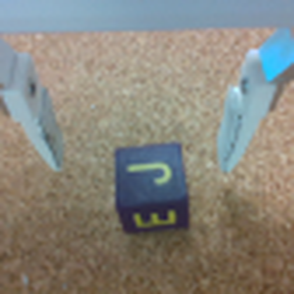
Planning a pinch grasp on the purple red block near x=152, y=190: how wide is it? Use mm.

I'd estimate 35 millimeters.

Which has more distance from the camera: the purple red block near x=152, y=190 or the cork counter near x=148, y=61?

I'd go with the cork counter.

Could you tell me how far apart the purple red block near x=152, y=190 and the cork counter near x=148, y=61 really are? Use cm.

Just about 13.3 centimeters.

